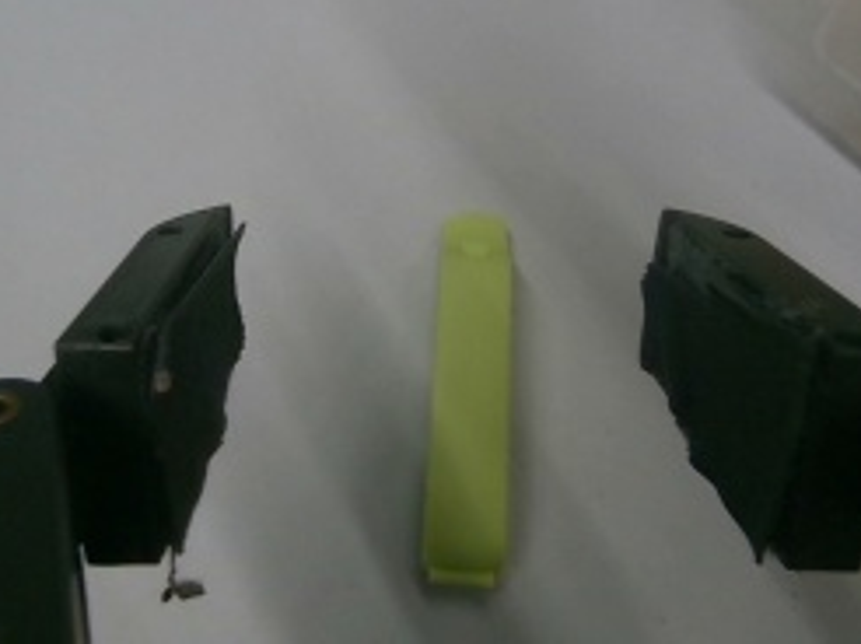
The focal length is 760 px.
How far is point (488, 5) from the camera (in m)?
0.184
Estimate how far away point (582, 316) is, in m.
0.144
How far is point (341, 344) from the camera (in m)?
0.145
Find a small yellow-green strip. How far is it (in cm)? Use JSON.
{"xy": [467, 491], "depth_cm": 12.2}
